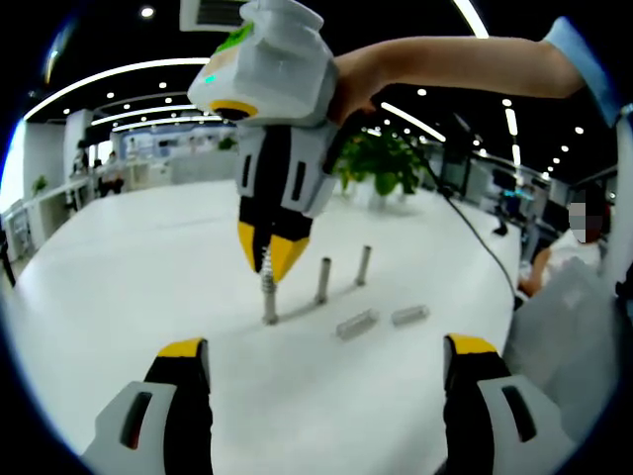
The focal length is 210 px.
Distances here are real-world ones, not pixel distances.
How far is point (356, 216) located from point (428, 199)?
34.48 inches

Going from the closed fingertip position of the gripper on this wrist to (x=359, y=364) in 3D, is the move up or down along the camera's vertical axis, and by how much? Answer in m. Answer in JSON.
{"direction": "down", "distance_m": 0.056}

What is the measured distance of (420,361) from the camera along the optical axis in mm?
173

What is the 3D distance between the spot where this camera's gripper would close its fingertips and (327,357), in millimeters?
79

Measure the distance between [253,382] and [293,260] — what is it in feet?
0.361

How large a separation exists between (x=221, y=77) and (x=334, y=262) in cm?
30.9

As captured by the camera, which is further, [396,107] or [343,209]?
[396,107]

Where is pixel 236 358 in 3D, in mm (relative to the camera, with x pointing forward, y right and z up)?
(158, -78, -105)

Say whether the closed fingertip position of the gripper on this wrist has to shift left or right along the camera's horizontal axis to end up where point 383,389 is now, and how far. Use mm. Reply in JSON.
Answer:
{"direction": "right", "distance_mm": 49}

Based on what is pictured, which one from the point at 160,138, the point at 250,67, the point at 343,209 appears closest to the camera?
the point at 250,67

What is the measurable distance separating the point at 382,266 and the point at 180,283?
31.9cm

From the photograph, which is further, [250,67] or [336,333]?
[336,333]

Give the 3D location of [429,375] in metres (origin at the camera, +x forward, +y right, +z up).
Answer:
(0.156, 0.105, -0.130)

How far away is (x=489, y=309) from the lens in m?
0.252

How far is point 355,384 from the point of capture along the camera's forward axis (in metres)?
0.151

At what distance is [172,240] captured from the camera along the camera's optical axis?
0.336 metres

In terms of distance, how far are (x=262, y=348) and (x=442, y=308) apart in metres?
0.242

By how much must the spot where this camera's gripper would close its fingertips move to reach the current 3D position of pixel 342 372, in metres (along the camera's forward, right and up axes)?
(0.047, 0.014, -0.058)

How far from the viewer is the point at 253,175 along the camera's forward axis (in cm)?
14.9

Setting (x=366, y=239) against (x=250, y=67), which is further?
(x=366, y=239)

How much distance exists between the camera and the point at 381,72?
124 mm

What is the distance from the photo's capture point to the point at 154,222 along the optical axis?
0.401 m

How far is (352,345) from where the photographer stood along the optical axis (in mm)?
192

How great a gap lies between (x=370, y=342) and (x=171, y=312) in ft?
0.737

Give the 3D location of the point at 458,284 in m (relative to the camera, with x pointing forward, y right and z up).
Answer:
(0.316, 0.243, -0.075)

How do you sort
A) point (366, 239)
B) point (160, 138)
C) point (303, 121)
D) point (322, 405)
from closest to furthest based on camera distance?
point (303, 121) < point (322, 405) < point (366, 239) < point (160, 138)

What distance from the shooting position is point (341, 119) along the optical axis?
0.414 ft
